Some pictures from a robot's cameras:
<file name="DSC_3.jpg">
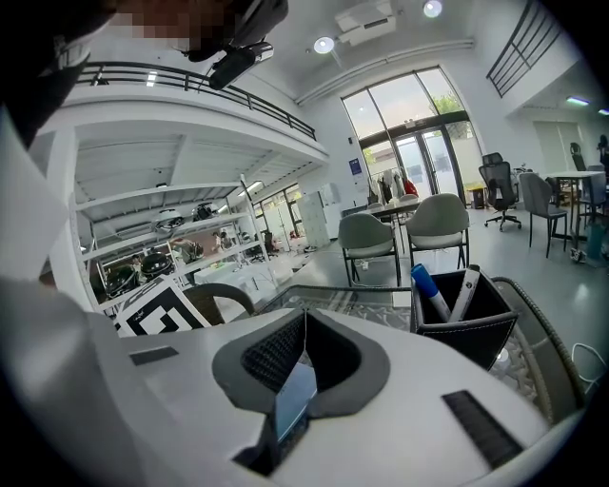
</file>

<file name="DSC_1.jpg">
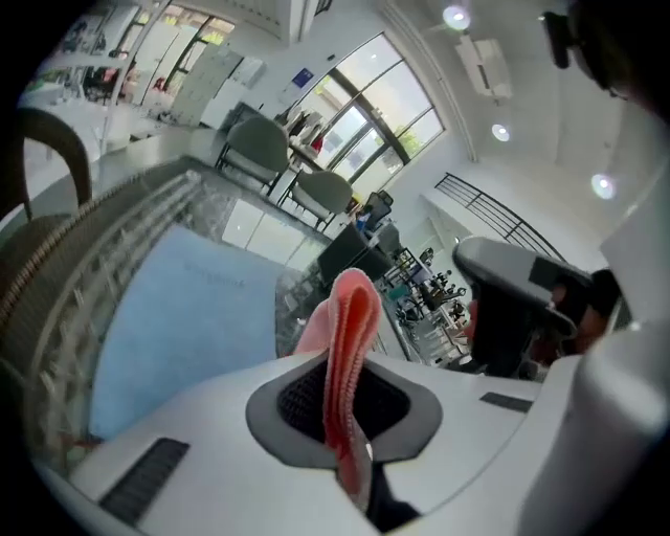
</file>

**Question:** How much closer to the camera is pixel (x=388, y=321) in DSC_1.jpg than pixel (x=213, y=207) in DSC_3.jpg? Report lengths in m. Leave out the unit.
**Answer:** 1.11

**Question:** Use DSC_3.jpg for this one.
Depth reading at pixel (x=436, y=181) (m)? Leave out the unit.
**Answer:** 3.16

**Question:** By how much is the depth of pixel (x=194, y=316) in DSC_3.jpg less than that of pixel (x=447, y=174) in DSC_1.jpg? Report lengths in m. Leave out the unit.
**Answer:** 4.47

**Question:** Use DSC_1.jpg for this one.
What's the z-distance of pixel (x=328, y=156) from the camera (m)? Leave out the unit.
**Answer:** 3.96

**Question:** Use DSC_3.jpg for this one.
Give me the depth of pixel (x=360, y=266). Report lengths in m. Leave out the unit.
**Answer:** 1.96

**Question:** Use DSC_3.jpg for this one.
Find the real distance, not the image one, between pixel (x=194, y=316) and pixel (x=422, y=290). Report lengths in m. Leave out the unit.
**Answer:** 0.24

